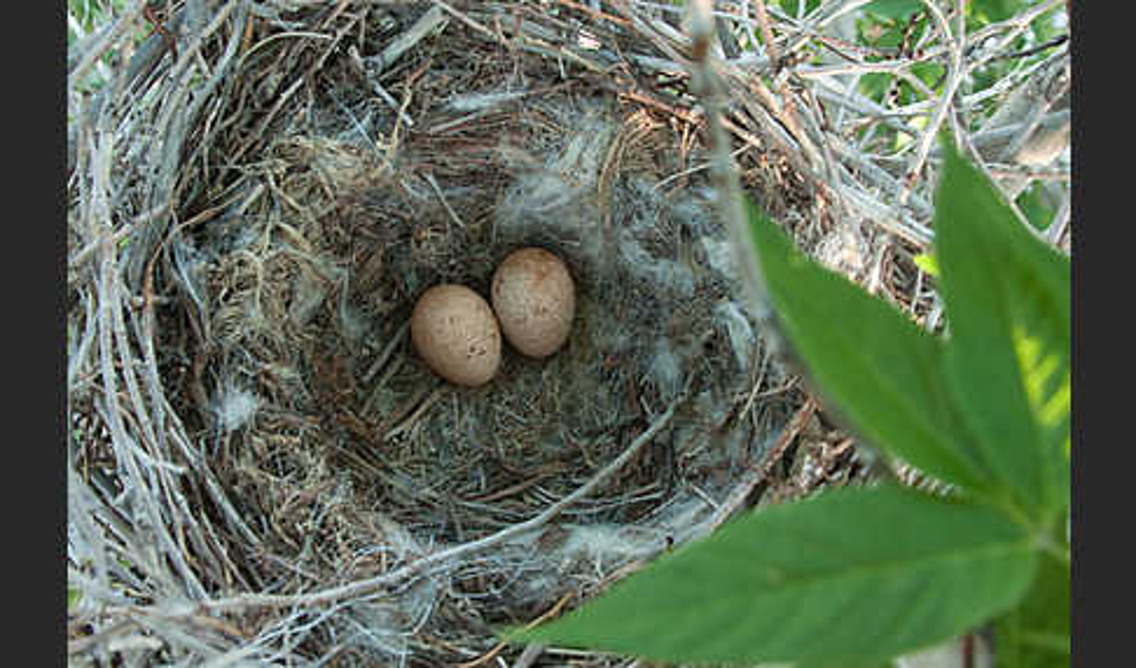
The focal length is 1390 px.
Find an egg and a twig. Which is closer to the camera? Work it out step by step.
Egg: at (534, 302), depth: about 50.2 cm
Twig: at (438, 554), depth: about 41.3 cm
Compare the depths: 41.3 < 50.2
Answer: twig
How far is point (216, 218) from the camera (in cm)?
44.9
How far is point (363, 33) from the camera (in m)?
0.460
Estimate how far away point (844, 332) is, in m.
0.228
